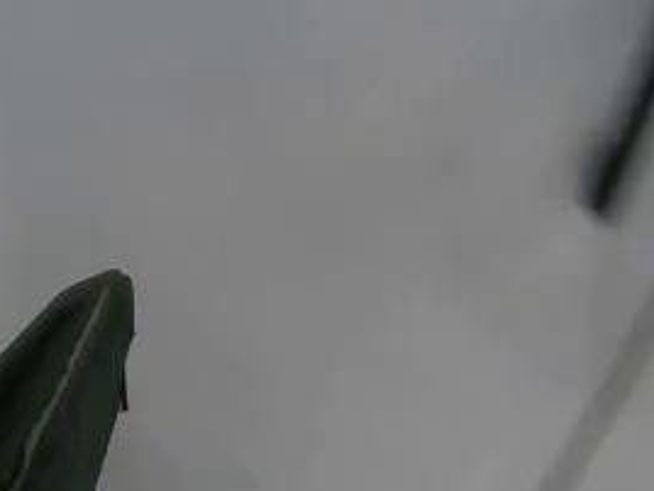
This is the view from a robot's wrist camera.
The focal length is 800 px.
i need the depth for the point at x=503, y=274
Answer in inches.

12.7 inches

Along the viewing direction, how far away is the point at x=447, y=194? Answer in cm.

31.1 centimetres

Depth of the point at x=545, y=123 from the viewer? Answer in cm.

27.9 centimetres

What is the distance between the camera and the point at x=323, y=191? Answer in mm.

332 millimetres

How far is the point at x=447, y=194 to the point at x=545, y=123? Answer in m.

0.049 metres

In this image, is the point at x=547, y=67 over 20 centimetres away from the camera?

yes

